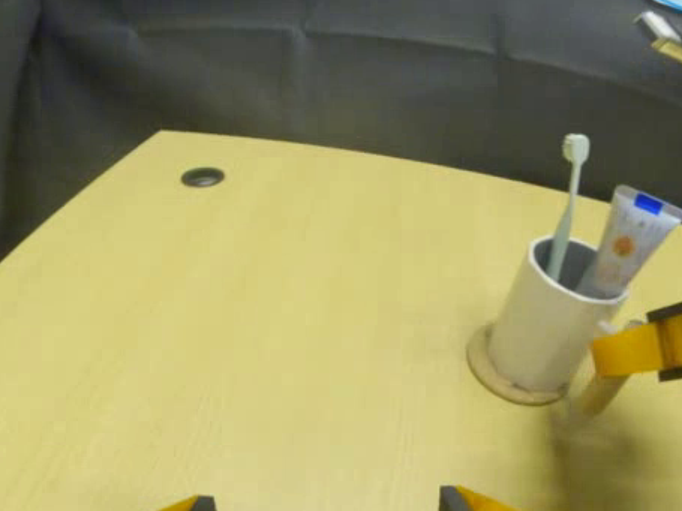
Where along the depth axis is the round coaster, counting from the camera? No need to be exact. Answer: around 37 cm
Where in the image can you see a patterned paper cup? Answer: patterned paper cup not found
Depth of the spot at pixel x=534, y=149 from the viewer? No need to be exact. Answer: around 75 cm
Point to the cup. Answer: x=537, y=322
